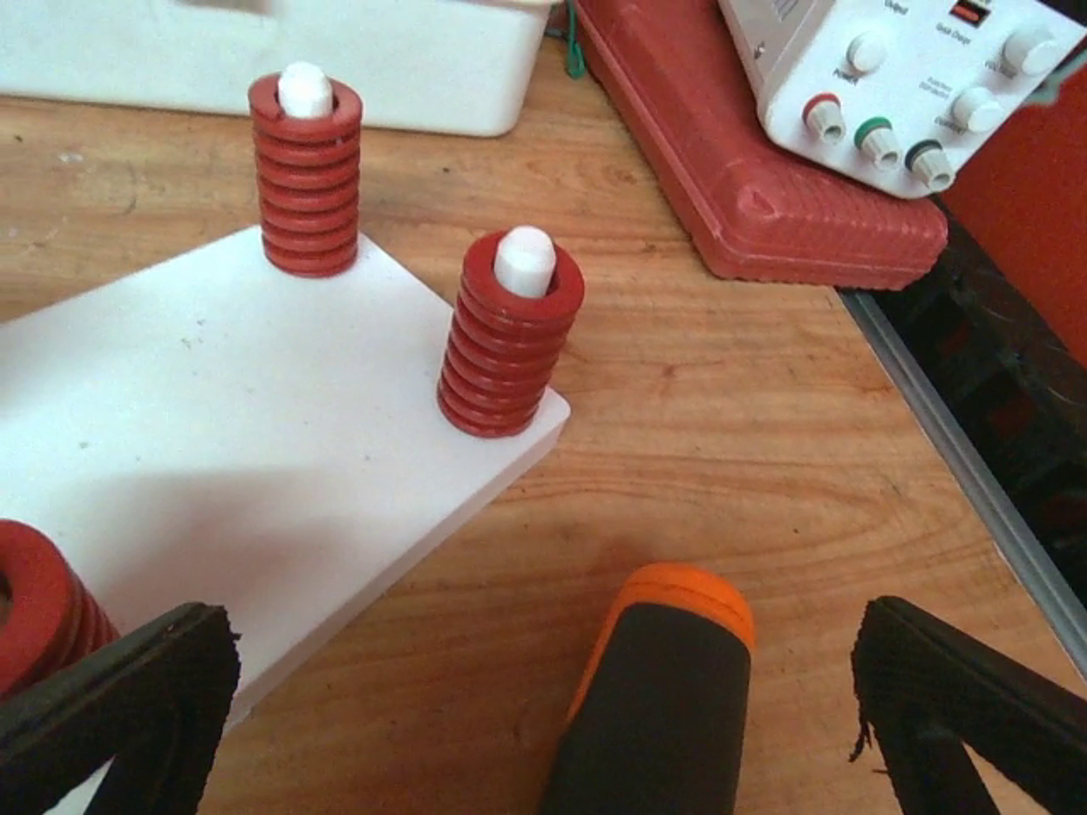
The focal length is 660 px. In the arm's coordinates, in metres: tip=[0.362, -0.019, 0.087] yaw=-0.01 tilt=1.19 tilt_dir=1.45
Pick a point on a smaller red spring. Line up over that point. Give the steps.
Smaller red spring: at (308, 157)
Going straight down, the gripper lands at: (468, 751)
Offset right in the picture ≈ -0.062 m
Offset up in the picture ≈ 0.126 m
Picture right, in the arm's axes = (cos(yaw), sin(yaw)) = (cos(-0.01), sin(-0.01)) = (1.000, -0.010)
Picture up, in the arm's axes = (-sin(yaw), cos(yaw)) = (0.010, 1.000)
Move = offset right × picture right + offset up × picture up = -0.062 × (1.000, -0.010) + 0.126 × (0.010, 1.000) = (-0.061, 0.127) m
Target = tip + move = (0.362, -0.019) + (-0.061, 0.127) = (0.301, 0.108) m
Distance to move = √((-0.061)² + 0.127²) = 0.141 m
Lined up before moving (within 0.02 m)? 0.141 ≥ 0.02, so no
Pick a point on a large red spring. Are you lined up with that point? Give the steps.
Large red spring: at (55, 623)
Going straight down, the gripper lands at: (468, 751)
Offset right in the picture ≈ -0.065 m
Offset up in the picture ≈ -0.003 m
Picture right, in the arm's axes = (cos(yaw), sin(yaw)) = (cos(-0.01), sin(-0.01)) = (1.000, -0.010)
Picture up, in the arm's axes = (-sin(yaw), cos(yaw)) = (0.010, 1.000)
Move = offset right × picture right + offset up × picture up = -0.065 × (1.000, -0.010) + (-0.003) × (0.010, 1.000) = (-0.065, -0.002) m
Target = tip + move = (0.362, -0.019) + (-0.065, -0.002) = (0.297, -0.021) m
Distance to move = √((-0.065)² + (-0.002)²) = 0.065 m
Lined up (within 0.02 m)? 0.065 ≥ 0.02, so no
